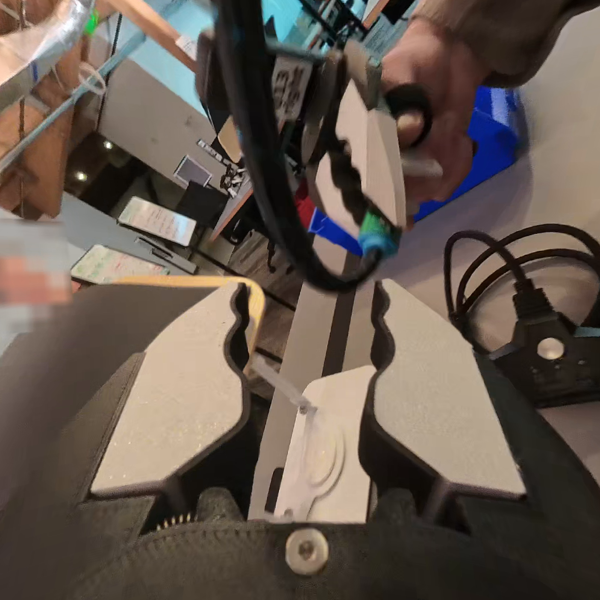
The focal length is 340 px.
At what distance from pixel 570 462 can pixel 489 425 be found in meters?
0.014

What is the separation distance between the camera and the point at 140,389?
0.080 meters

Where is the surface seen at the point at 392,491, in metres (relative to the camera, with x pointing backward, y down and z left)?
(-0.058, 0.033, -0.016)

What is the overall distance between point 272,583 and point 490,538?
0.034m

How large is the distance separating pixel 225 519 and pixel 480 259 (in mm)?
351

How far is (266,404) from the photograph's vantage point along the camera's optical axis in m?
2.160

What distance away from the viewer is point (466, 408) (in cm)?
7.3

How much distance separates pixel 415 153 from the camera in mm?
204

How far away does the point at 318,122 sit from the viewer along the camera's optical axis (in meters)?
0.239

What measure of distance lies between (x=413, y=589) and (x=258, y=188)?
0.071 meters

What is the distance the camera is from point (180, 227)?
1.756 meters

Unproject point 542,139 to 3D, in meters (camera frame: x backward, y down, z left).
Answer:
(-0.387, -0.180, -0.273)

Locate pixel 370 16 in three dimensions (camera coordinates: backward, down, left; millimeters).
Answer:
(-1473, -1177, -295)

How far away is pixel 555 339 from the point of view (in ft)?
0.741

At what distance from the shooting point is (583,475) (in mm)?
60

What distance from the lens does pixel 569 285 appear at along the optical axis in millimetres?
281

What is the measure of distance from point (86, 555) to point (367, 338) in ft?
1.435

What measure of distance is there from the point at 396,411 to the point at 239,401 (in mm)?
35
